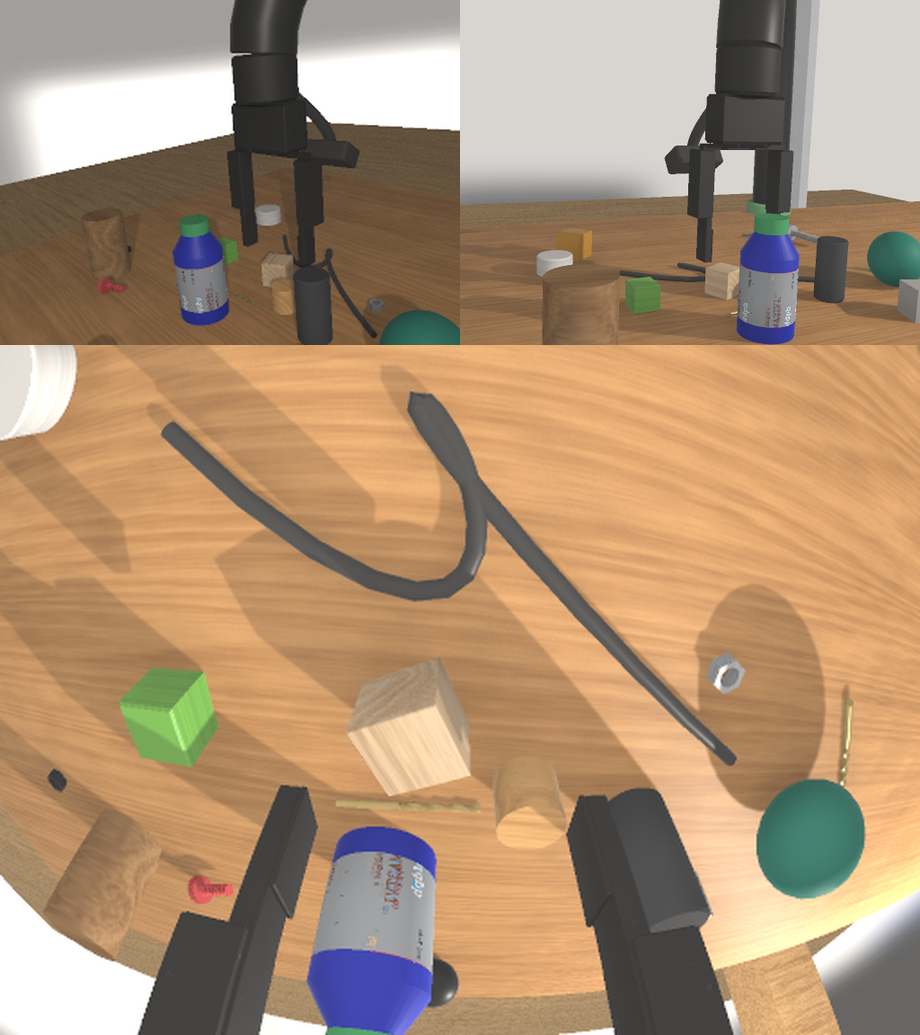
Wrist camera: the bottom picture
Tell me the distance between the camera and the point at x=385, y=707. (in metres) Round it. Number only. 0.13
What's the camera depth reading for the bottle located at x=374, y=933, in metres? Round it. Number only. 0.14
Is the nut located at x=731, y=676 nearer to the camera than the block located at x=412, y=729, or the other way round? block
